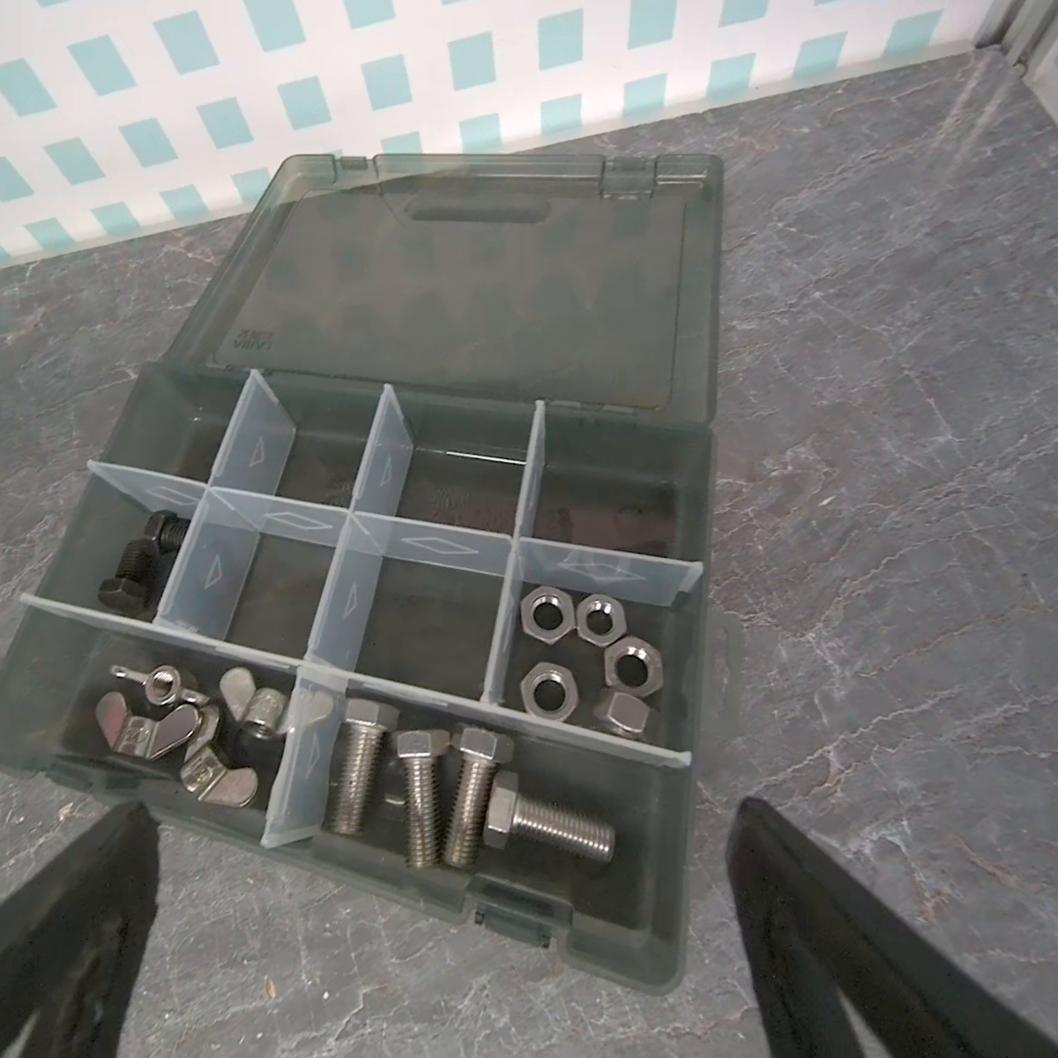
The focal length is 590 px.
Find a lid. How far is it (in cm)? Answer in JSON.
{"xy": [518, 277], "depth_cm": 36.8}
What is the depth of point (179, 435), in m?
0.357
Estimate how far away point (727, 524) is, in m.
0.288
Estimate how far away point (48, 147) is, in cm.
43.5
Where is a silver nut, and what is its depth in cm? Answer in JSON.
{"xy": [629, 655], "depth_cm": 26.5}
